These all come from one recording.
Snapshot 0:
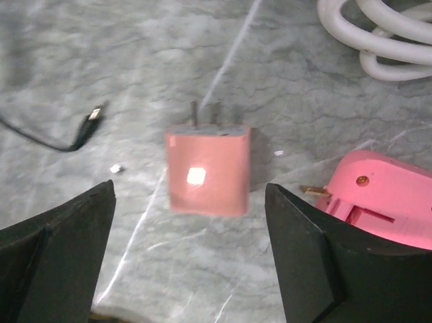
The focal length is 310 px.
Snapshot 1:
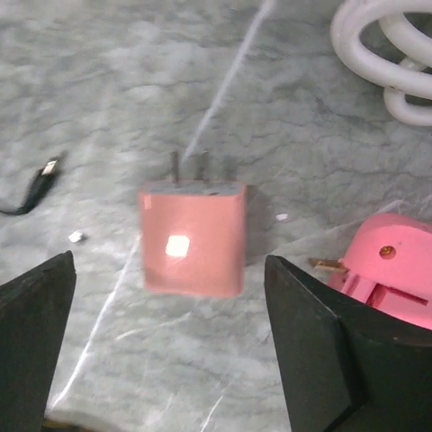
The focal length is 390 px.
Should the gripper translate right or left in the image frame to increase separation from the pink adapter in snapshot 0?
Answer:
left
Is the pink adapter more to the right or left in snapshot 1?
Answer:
right
